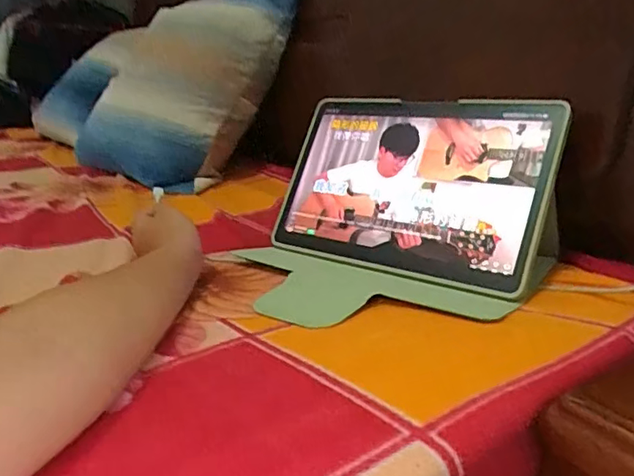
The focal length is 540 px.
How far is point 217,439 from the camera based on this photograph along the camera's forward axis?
0.30 m

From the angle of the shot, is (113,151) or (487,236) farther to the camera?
(113,151)

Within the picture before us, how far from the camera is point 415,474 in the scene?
27.6 centimetres

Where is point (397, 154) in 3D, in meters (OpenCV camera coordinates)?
(0.089, -0.091, 0.597)

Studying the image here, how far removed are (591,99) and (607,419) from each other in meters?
0.34

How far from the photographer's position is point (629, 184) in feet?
1.82

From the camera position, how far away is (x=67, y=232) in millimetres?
773

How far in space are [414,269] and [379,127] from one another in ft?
0.58

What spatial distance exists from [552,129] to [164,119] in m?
0.74

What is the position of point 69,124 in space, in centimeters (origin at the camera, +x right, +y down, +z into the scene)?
(-58.7, -27.0, 129.2)

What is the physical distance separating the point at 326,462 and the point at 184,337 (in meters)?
0.18

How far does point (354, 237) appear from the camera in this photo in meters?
0.59

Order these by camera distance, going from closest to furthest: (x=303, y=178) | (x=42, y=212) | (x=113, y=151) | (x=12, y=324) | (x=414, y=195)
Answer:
(x=12, y=324) → (x=414, y=195) → (x=303, y=178) → (x=42, y=212) → (x=113, y=151)

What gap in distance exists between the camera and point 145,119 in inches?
39.22

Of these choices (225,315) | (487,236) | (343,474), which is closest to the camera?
(343,474)

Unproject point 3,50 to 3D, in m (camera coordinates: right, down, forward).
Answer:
(-1.119, -0.667, 1.940)

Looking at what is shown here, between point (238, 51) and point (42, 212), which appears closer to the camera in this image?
point (42, 212)

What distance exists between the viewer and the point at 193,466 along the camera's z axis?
11.09 inches

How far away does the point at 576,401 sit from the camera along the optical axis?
1.005ft

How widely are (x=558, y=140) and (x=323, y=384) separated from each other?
1.101ft

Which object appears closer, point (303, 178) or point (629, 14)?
point (629, 14)

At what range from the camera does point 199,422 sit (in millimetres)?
317

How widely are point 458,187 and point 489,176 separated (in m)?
0.03
